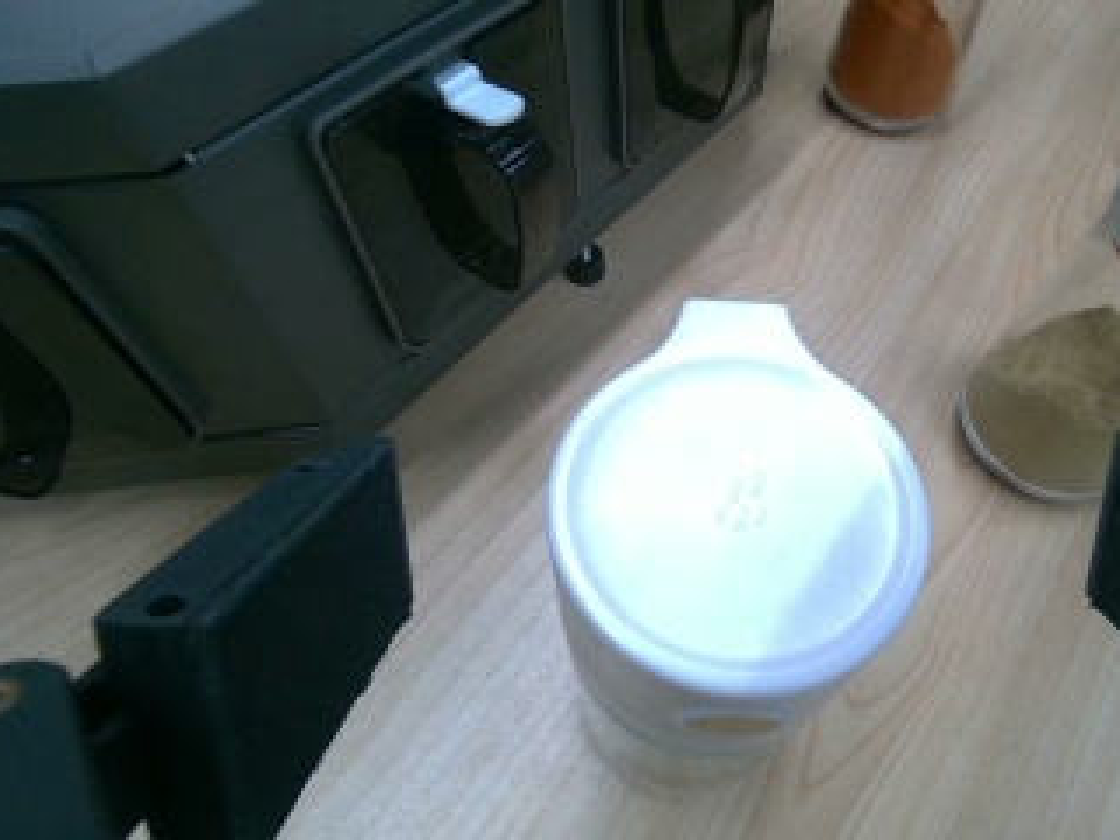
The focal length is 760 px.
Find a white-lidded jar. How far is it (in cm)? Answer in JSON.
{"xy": [733, 561], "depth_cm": 12.9}
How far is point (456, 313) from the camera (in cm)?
27.6
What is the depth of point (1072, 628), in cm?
27.8
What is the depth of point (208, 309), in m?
0.20
